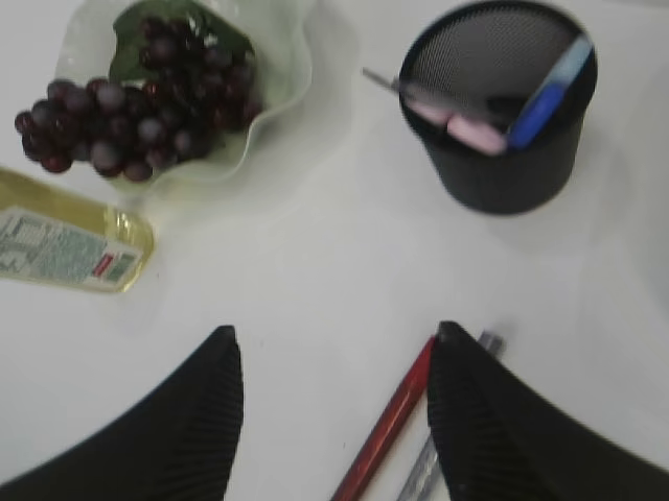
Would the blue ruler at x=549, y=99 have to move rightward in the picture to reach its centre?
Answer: No
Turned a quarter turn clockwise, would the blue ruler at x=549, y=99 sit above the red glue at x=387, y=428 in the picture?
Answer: No
